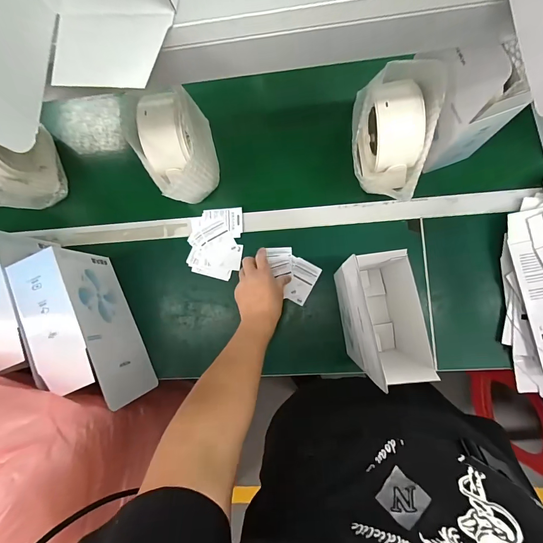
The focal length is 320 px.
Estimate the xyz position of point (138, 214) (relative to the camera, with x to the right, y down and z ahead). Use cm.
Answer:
(-33.6, -14.3, 80.7)

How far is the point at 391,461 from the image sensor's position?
0.954 ft

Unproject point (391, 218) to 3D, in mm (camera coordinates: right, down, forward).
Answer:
(241, -108, 647)

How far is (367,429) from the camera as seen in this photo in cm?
35.6

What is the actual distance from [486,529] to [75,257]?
0.663 metres

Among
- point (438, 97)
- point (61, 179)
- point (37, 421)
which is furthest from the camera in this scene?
point (61, 179)

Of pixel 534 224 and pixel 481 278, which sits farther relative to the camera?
pixel 481 278

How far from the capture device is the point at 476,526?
0.239 metres

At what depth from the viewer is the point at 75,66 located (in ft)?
0.793

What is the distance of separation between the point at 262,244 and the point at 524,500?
0.524 m

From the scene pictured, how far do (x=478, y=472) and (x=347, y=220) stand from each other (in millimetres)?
467

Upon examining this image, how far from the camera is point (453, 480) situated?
0.884ft

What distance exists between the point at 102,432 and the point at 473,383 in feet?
3.941

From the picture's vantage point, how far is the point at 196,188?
0.608 metres

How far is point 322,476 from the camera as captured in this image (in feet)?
0.972

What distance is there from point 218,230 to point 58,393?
0.400 meters

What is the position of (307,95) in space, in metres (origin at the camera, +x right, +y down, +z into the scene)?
(0.094, -0.461, 0.843)

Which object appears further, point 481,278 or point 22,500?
point 481,278

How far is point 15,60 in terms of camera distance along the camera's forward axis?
211 millimetres

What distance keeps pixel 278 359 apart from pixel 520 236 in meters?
0.498

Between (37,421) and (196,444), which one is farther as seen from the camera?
(37,421)

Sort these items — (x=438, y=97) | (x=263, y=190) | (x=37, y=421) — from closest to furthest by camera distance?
1. (x=37, y=421)
2. (x=438, y=97)
3. (x=263, y=190)

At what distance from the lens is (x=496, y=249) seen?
0.619 m
